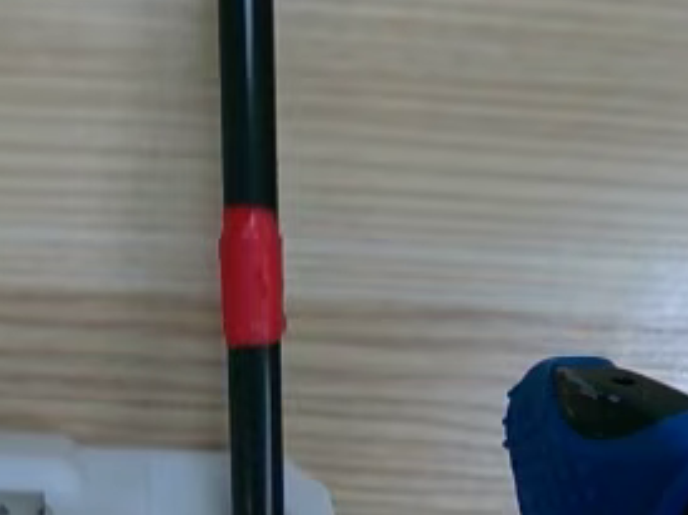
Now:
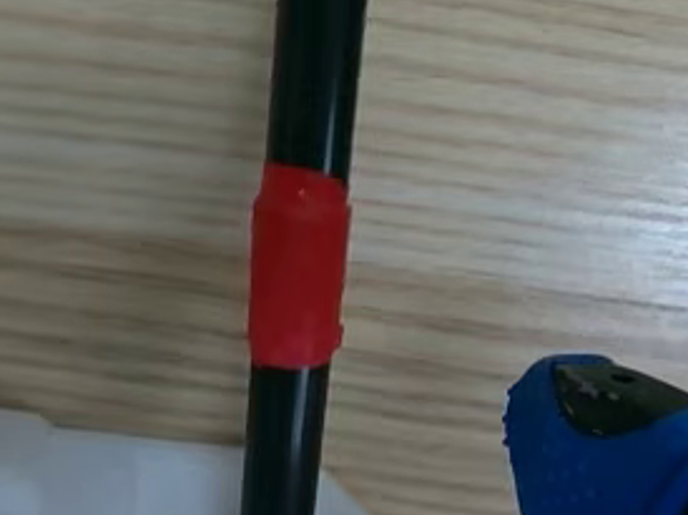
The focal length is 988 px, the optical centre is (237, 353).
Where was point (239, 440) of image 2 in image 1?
[223, 449]
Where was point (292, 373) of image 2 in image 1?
[257, 349]
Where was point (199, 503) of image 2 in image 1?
[199, 489]
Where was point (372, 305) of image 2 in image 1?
[308, 331]
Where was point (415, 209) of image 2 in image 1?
[328, 258]
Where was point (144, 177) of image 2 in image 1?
[140, 250]
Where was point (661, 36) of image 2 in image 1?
[469, 128]
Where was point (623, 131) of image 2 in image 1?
[458, 192]
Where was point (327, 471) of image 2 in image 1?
[291, 468]
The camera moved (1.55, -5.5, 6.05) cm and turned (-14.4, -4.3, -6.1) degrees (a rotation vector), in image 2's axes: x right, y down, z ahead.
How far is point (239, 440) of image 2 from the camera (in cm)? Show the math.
Same point in image 1: (223, 449)
Lens distortion: small
Without the rotation = (223, 449) rotated by (14.4, 4.3, 6.1) degrees = (301, 201)
Shift in y = 201 - 440 = -239 px
Pixels from centre = 201 - 353 = -152 px
Depth = (focal length * move down - pixels from centre * move ahead) / shift = (988 * (-5.5) - (-152) * 6.05) / (-239) = (-5434 - (-919.6)) / (-239) = -4514.4 / (-239) = 18.9 cm
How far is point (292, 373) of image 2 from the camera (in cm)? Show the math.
Same point in image 1: (257, 349)
Lens distortion: small
Without the rotation = (257, 349) rotated by (14.4, 4.3, 6.1) degrees = (348, 101)
Shift in y = 101 - 373 = -272 px
Pixels from centre = 101 - 353 = -252 px
Depth = (focal length * move down - pixels from centre * move ahead) / shift = (988 * (-5.5) - (-252) * 6.05) / (-272) = (-5434 - (-1524.6)) / (-272) = -3909.4 / (-272) = 14.4 cm
